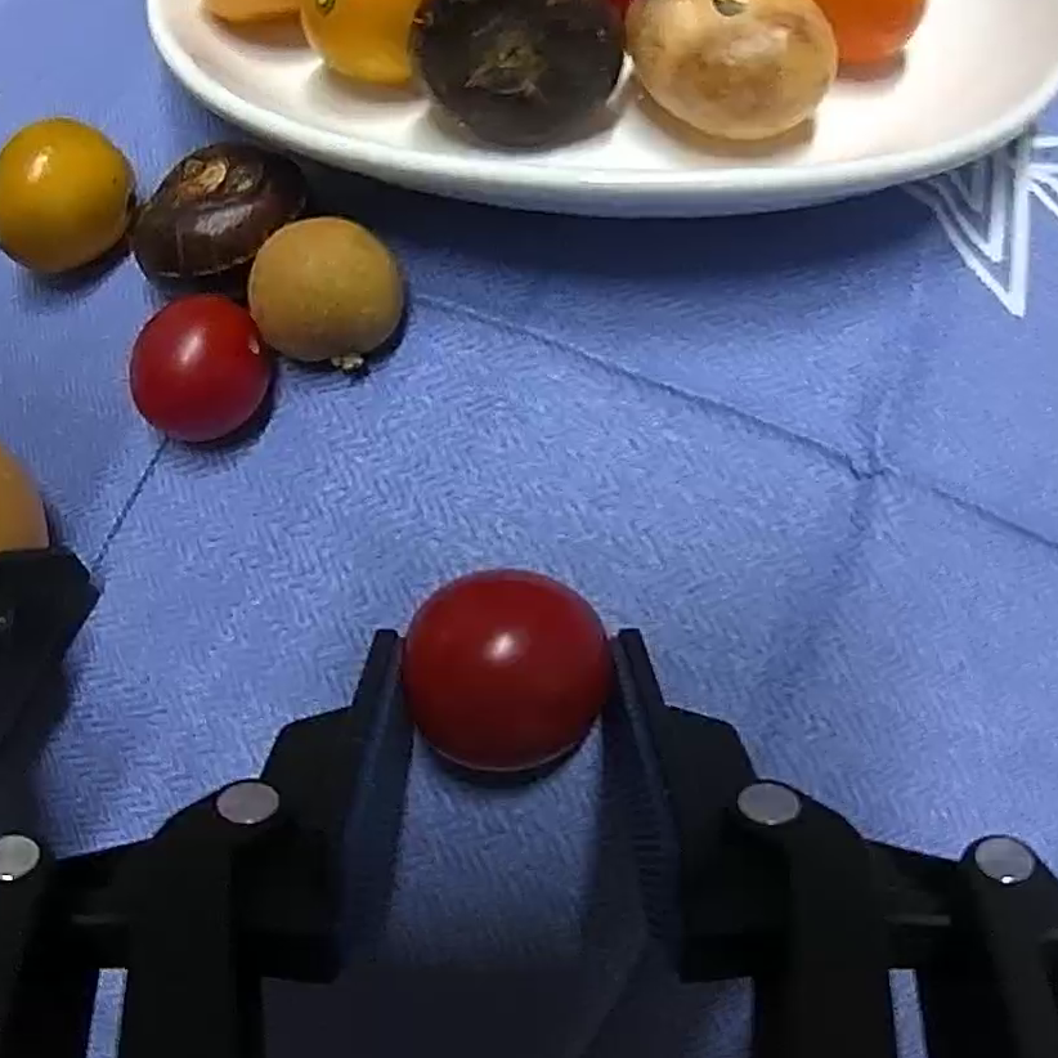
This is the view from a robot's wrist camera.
Given the red tomato at (505, 655) and the white oval plate, return the one farther from the camera.
=> The white oval plate
is the red tomato at (505, 655) thinner than 4 centimetres across
Yes or no?
=> Yes
